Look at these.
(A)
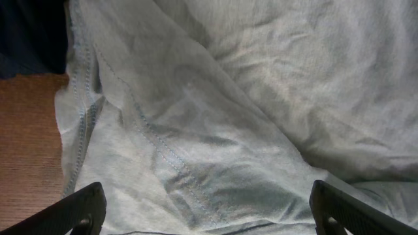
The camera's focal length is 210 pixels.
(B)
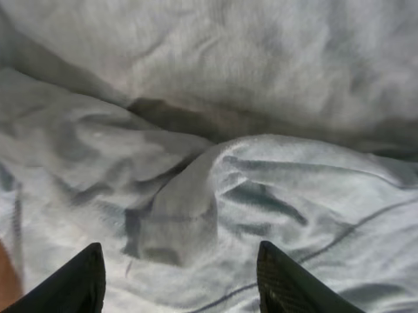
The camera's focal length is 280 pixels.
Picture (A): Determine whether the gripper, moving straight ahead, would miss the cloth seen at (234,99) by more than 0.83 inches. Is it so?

yes

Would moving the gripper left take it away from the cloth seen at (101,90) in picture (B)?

no

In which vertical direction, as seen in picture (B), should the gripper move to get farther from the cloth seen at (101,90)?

down

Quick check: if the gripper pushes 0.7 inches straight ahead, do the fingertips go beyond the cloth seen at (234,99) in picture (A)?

no

